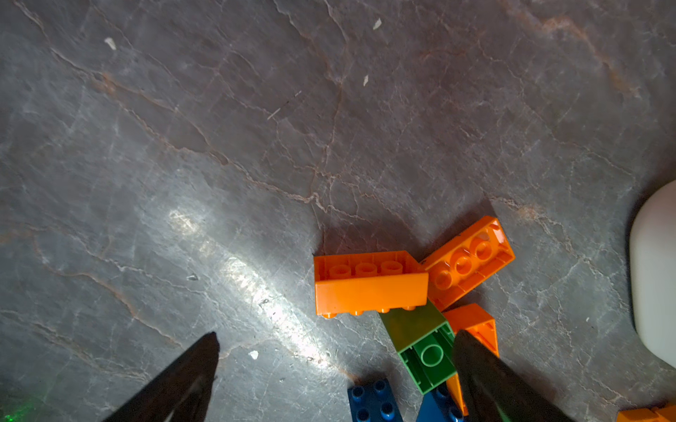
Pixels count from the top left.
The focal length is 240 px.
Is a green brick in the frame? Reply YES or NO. YES
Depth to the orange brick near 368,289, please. roughly 0.132 meters
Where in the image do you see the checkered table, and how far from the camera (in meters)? no checkered table in this image
